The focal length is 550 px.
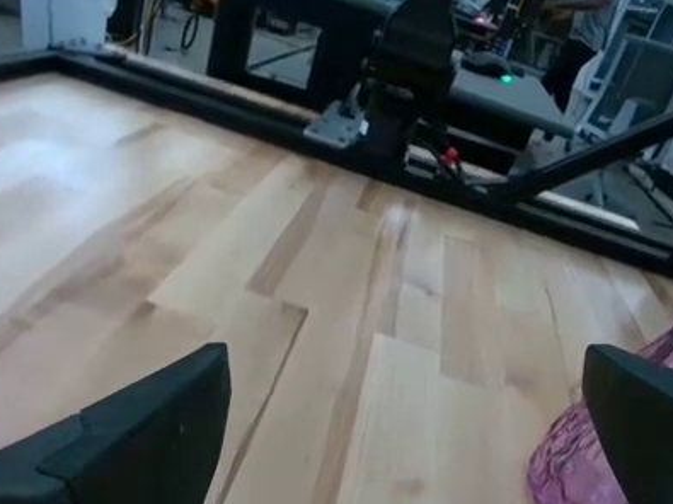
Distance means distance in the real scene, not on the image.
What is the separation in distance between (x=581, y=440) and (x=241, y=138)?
0.455 meters

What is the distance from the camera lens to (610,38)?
3828 mm

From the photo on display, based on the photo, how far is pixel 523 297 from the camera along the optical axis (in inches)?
17.56

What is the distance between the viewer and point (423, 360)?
33.4 cm

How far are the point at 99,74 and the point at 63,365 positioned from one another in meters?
0.447

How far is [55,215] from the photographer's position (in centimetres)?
36.7

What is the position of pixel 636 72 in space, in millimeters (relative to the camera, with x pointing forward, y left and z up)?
(3461, -1917, 1148)

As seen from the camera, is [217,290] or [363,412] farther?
[217,290]

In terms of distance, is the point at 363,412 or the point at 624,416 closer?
the point at 624,416

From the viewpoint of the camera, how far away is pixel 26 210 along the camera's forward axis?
36.2 centimetres

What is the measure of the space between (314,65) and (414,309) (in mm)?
638

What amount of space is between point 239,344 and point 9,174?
0.739 ft

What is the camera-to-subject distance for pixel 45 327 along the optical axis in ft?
0.902

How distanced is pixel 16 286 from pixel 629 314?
0.463m

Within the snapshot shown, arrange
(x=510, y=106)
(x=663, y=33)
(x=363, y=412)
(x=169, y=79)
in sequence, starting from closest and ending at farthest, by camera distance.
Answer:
(x=363, y=412)
(x=169, y=79)
(x=510, y=106)
(x=663, y=33)

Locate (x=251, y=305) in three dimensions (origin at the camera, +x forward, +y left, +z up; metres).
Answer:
(0.337, 0.051, -0.033)

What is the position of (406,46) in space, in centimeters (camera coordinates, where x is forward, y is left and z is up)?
(53.8, -6.8, 19.8)

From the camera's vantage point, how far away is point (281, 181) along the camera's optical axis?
0.518m

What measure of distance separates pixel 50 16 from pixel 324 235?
2973 mm

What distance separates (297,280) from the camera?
1.238 ft

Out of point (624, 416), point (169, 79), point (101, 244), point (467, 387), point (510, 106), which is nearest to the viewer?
point (624, 416)

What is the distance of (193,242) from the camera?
1.260 feet

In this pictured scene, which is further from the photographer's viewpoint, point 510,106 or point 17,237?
point 510,106
